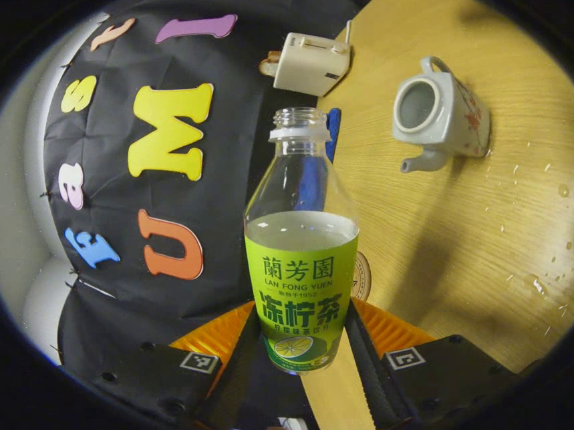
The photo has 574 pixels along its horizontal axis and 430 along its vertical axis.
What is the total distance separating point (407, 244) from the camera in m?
0.201

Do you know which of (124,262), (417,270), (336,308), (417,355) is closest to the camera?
(417,355)

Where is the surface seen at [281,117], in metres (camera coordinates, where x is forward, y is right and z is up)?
(0.090, -0.003, 0.052)

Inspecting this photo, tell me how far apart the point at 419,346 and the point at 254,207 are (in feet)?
0.343

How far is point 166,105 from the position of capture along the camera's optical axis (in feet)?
1.573

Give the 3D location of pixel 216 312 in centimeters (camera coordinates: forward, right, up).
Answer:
(74.0, -28.9, -44.2)

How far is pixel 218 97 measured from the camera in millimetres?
493

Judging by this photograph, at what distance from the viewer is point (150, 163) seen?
0.534m

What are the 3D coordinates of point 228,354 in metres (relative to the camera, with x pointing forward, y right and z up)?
(0.075, -0.028, -0.072)

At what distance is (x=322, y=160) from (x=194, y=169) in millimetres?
551

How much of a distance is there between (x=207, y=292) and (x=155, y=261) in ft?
0.782

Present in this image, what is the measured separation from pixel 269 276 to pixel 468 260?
0.154 meters

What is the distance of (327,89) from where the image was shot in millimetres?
416

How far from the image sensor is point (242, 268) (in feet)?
2.260

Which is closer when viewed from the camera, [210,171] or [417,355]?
[417,355]

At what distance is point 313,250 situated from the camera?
87mm

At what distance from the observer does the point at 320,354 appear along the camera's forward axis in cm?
10.9

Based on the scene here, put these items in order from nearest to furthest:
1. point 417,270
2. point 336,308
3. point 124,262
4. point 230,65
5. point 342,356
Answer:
point 336,308 < point 417,270 < point 342,356 < point 230,65 < point 124,262

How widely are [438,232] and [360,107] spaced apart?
0.300 meters

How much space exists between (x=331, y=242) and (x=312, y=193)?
25mm

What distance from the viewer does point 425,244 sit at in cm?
17.3

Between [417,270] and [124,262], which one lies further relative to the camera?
[124,262]
